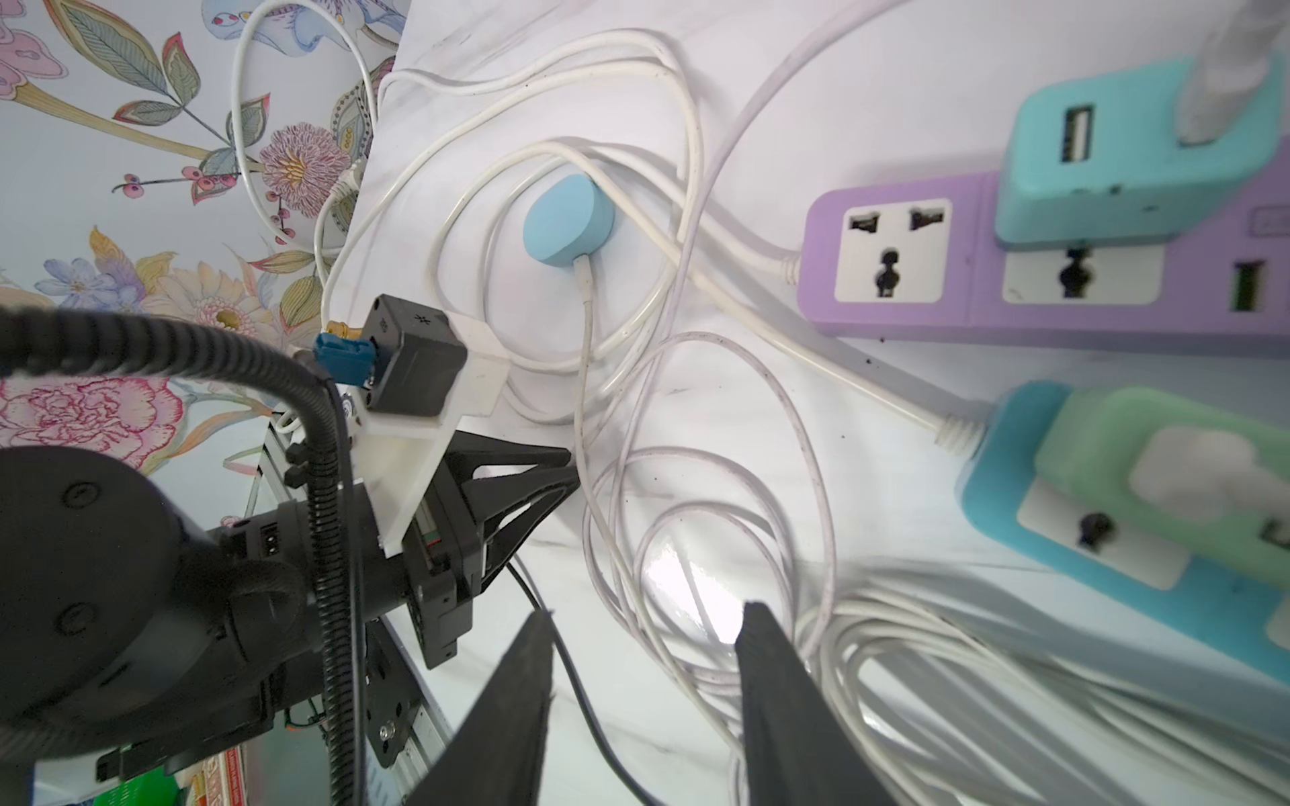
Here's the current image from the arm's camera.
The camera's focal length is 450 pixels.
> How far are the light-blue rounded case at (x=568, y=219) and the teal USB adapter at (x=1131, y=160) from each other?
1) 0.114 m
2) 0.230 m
2
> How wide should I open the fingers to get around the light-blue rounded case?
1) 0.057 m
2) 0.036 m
1
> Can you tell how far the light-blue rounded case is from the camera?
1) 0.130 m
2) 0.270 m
2
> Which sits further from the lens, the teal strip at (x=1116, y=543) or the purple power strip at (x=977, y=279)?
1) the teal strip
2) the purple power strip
2
